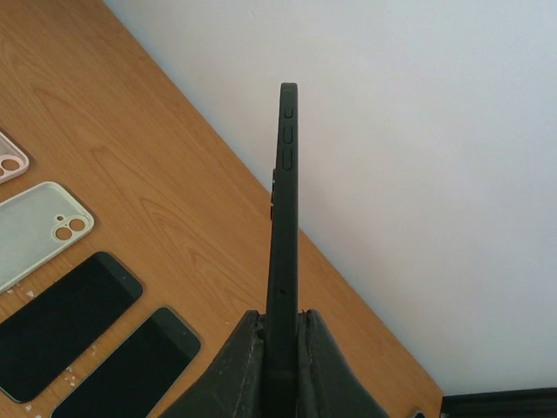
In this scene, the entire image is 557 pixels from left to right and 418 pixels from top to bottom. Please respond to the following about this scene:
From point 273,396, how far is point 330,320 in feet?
1.657

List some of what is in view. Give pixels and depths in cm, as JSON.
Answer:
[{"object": "black phone case", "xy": [285, 200], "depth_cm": 10.5}]

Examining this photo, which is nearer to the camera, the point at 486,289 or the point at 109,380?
the point at 109,380

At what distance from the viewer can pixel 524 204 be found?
414mm

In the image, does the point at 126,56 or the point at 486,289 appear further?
the point at 126,56

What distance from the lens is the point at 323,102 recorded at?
0.481 metres

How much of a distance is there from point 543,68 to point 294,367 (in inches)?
16.57

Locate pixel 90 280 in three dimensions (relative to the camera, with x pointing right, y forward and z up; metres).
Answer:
(-0.204, 0.369, -0.080)

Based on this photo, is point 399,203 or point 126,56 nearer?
point 399,203

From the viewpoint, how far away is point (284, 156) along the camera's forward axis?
117 mm

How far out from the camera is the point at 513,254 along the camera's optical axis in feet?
1.479

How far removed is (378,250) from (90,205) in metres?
0.423

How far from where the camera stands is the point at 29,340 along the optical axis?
0.315m

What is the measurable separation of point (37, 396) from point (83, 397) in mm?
36

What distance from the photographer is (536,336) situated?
49.3 centimetres

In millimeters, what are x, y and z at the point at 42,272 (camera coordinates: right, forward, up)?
(-246, 351, -67)

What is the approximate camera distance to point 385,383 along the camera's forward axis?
552mm

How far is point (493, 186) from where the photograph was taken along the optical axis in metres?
0.423
